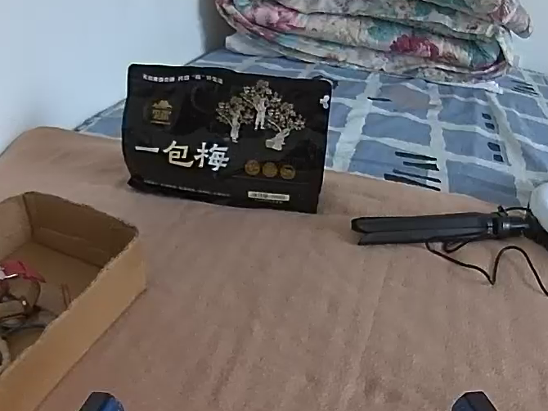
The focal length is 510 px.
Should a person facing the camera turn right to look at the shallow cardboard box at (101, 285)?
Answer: Yes.
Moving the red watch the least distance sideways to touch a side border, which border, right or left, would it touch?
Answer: Left.
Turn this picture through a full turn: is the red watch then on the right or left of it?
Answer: Left.
